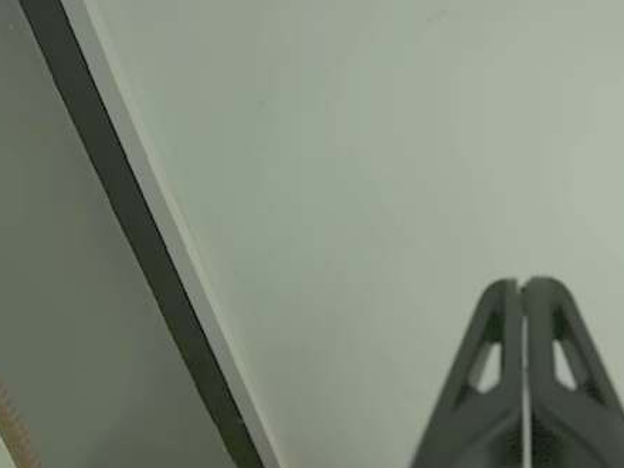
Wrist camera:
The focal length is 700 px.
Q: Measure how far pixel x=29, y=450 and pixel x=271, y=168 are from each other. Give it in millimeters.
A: 358 mm
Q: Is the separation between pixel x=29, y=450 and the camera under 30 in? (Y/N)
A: Y
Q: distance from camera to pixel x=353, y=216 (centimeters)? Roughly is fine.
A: 76 cm
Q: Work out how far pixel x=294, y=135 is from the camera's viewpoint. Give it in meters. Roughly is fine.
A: 0.73 m
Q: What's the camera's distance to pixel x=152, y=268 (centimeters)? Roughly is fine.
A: 88 cm
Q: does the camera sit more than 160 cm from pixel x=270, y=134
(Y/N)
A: N
